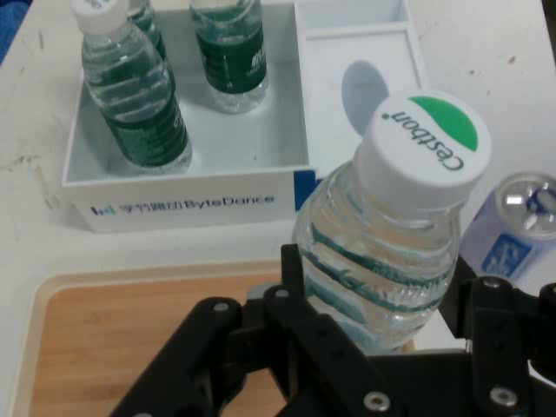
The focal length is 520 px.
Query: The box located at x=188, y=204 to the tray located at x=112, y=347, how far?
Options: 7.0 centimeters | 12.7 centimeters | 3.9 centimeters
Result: 12.7 centimeters
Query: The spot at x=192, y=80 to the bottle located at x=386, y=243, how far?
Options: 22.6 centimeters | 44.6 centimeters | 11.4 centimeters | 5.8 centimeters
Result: 44.6 centimeters
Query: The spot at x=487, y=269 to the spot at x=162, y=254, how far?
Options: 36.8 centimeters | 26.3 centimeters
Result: 26.3 centimeters
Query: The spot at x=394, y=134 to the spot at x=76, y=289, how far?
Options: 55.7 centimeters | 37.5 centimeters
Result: 37.5 centimeters
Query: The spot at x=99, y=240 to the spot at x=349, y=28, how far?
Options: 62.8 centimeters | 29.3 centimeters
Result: 29.3 centimeters
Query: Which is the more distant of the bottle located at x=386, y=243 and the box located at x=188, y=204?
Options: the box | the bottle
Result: the box
